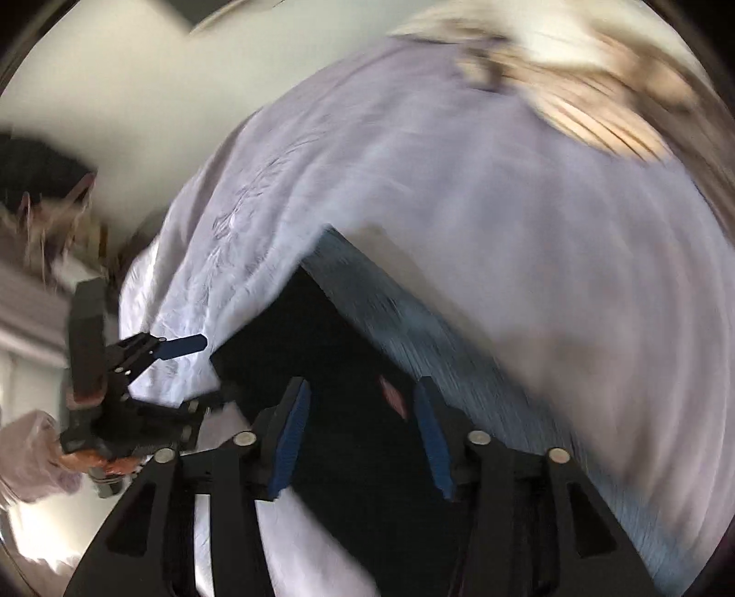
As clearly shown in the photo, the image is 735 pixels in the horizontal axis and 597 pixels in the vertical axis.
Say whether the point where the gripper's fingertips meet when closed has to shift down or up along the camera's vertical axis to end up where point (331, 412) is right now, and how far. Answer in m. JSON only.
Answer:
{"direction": "down", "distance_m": 0.037}

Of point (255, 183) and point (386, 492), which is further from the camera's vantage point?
point (255, 183)

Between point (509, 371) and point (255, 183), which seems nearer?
point (509, 371)

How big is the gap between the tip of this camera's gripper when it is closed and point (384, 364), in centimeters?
7.1

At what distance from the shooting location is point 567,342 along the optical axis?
0.155m

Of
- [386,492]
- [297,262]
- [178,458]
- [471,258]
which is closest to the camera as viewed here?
[178,458]

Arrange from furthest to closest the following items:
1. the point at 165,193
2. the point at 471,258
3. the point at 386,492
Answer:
the point at 165,193
the point at 471,258
the point at 386,492

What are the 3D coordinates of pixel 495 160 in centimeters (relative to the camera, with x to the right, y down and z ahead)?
(12.8, -14.6, 22.0)

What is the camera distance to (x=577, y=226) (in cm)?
17.1

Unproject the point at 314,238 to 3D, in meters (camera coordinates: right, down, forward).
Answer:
(-0.047, -0.074, 0.272)

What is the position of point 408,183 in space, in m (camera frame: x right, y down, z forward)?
(0.045, -0.128, 0.254)

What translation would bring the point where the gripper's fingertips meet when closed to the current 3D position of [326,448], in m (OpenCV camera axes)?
(-0.027, 0.063, 0.062)

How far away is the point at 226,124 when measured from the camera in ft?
2.719

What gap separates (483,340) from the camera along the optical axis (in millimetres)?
182

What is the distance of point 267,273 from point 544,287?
258mm

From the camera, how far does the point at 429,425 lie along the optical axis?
0.307 ft

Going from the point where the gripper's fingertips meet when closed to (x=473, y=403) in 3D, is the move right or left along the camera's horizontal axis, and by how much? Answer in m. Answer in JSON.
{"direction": "right", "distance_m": 0.072}

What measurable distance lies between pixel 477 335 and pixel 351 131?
0.982ft

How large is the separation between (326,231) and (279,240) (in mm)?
62

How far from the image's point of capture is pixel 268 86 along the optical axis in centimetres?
79.5

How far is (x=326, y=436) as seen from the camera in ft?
0.637

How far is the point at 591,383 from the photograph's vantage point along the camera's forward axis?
13.9 centimetres

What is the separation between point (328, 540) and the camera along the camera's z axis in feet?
0.561

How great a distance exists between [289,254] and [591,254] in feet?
0.915

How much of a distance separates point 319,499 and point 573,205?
317mm

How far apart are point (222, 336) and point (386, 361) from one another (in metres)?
0.194
